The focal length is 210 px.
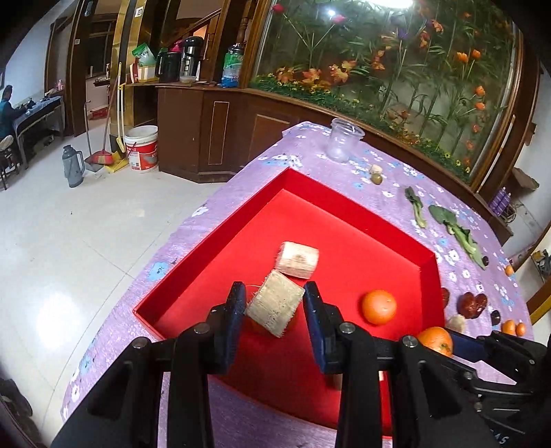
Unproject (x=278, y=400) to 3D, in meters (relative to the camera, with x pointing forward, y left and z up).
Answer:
(0.109, -0.002, -0.113)

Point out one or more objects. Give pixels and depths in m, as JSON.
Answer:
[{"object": "red tray", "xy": [220, 234], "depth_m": 0.167}, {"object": "pale sugarcane chunk", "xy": [274, 307], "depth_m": 0.110}]

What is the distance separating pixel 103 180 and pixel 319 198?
1905 millimetres

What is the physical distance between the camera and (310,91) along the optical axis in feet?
3.600

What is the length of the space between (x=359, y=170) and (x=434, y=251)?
247 mm

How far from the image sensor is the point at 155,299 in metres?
0.112

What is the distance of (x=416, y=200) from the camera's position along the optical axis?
39.3 cm

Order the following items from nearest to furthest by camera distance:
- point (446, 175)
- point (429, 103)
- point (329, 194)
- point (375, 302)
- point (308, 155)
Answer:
point (375, 302) → point (329, 194) → point (308, 155) → point (429, 103) → point (446, 175)

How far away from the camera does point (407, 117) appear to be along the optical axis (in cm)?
102.6

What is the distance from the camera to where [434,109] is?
918 millimetres

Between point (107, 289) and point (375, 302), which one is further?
point (107, 289)

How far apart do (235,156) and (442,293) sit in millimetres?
1525

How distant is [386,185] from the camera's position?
0.422 meters

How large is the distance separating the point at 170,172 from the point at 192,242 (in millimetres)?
1604

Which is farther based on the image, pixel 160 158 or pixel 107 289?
pixel 160 158

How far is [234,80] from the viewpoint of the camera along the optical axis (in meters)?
1.095

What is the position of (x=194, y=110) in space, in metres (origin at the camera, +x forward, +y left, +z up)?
(1.148, 0.522, 0.792)

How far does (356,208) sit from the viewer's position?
25.0 centimetres
